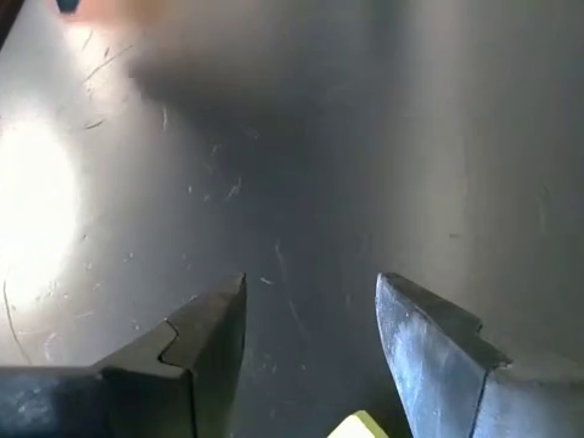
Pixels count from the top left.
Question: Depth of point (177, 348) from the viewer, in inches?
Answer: 2.4 inches from the camera.

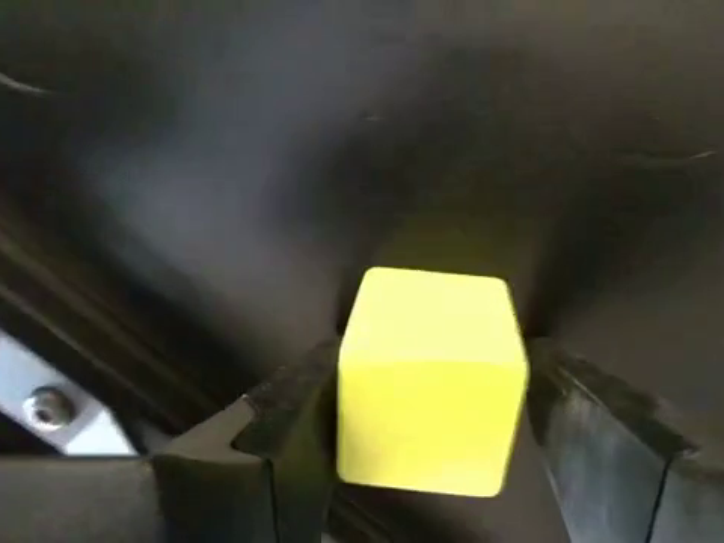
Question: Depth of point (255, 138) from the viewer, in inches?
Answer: 4.0 inches from the camera.

